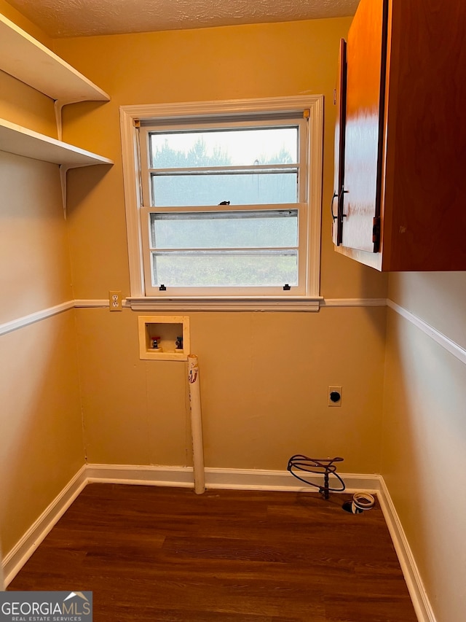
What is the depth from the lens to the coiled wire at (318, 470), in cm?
235.2
